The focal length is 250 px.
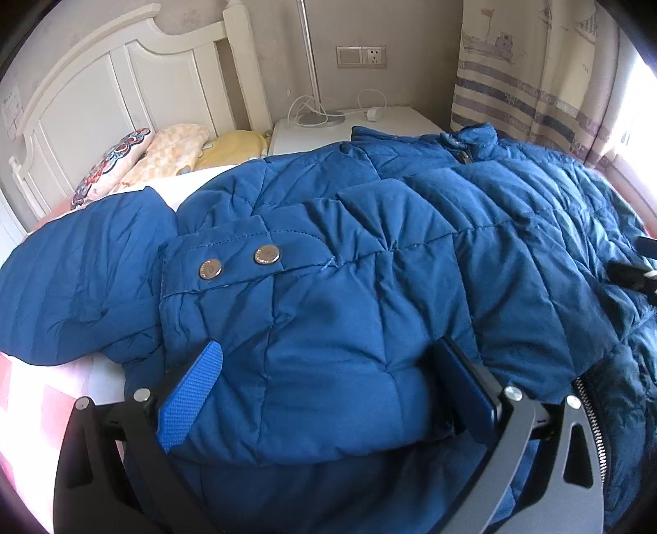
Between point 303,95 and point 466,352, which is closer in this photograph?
point 466,352

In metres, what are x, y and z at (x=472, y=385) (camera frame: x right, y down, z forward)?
(0.050, 0.039, 0.072)

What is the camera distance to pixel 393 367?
0.330ft

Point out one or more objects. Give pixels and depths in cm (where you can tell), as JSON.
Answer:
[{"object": "white nightstand", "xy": [386, 123], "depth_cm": 66.8}, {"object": "white headboard", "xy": [95, 103]}, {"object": "big blue quilted jacket", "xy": [411, 255], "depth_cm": 12.7}, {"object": "striped curtain", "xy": [534, 82]}]

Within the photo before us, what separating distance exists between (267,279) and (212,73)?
35.23 inches

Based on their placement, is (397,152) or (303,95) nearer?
(397,152)

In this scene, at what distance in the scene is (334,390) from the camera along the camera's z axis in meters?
0.09

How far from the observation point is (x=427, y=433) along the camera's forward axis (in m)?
0.08

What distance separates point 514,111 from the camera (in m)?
0.47

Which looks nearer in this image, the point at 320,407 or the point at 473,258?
the point at 320,407

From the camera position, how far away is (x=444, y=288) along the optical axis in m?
0.12

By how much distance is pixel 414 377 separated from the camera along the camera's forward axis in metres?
0.10

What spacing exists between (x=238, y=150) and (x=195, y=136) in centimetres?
20.3

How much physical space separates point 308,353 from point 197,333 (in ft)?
0.19

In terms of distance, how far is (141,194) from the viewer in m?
0.17

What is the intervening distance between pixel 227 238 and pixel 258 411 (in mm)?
100

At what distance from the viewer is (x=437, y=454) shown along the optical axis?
8.4 cm

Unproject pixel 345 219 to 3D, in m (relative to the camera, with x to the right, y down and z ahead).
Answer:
(0.010, -0.030, 0.142)
